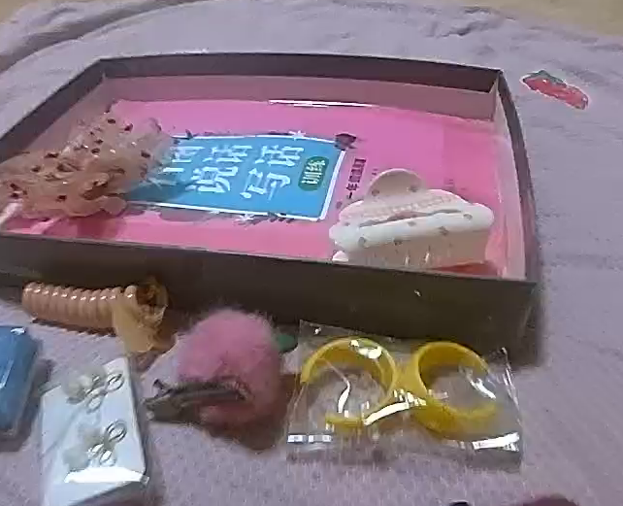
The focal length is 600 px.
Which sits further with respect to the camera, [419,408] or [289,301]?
[289,301]

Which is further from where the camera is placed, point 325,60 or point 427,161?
point 325,60

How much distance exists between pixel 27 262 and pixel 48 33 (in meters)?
0.430

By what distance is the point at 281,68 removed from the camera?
1.364 ft

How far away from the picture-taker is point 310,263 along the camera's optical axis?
225 mm

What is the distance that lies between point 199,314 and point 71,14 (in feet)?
1.855

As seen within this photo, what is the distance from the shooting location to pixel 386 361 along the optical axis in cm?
21.1

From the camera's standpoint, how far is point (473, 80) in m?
0.390

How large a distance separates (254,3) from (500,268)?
18.83 inches

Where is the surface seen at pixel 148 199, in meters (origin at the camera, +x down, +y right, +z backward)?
(-0.031, -0.090, -0.327)

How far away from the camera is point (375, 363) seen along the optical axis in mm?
215

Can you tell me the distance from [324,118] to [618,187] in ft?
0.644

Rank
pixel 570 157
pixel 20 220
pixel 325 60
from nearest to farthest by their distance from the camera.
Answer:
1. pixel 20 220
2. pixel 570 157
3. pixel 325 60

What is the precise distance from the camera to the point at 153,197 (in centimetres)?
32.9

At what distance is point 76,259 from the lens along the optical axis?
0.249 m

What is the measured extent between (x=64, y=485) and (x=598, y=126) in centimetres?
39.9

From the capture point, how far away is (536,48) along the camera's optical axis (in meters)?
0.525

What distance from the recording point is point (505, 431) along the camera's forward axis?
20.0cm

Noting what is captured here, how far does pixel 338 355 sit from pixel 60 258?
13.2cm

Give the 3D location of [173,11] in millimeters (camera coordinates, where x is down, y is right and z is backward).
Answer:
(-277, -144, -622)

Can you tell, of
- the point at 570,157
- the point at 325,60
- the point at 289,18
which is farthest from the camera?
the point at 289,18

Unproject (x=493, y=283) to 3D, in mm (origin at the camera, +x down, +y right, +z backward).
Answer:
(9, 68, -214)

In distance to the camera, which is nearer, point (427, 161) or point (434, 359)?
point (434, 359)
